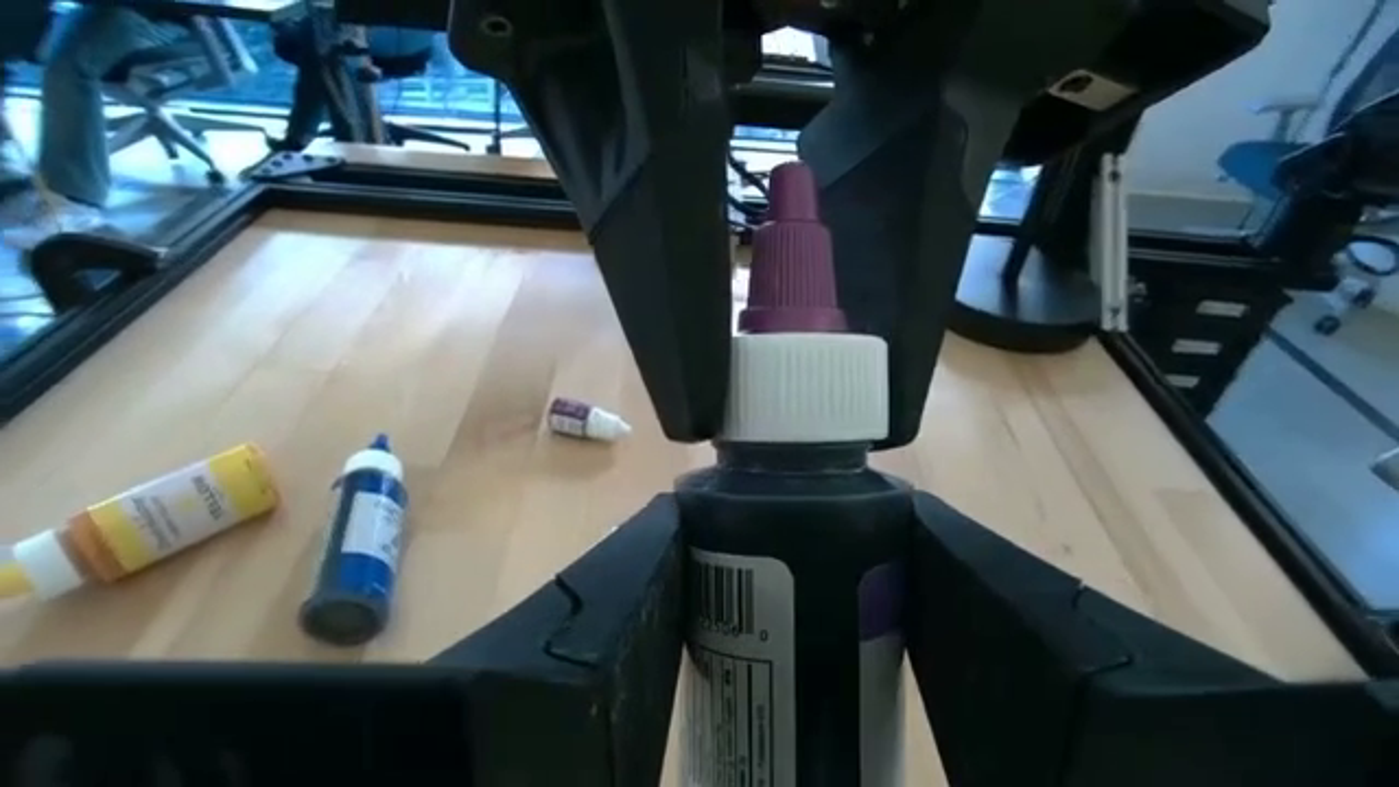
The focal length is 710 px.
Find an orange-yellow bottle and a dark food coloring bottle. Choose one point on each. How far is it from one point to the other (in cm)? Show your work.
Orange-yellow bottle: pixel (123, 534), depth ≈ 31.1 cm
Dark food coloring bottle: pixel (798, 517), depth ≈ 8.8 cm
Gap in the image plane ≈ 27.4 cm
Depth gap = 31.1 - 8.8 = 22.3 cm
Distance = √(gap in the image plane² + depth gap²) = √(27.4² + 22.3²) = 35.3 cm
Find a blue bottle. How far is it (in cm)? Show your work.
Pixel: (353, 597)
Edge pixels: (329, 531), (398, 551)
Size in the image = √((398 - 329)² + (551 - 531)²) = 72 px
Real size ≈ 3.1 cm
Depth = focal length · real size / size in the image = 710 · 3.1 / 72 = 30.6 cm
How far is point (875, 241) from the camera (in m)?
0.119
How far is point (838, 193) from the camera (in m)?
0.131
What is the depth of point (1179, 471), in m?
0.459
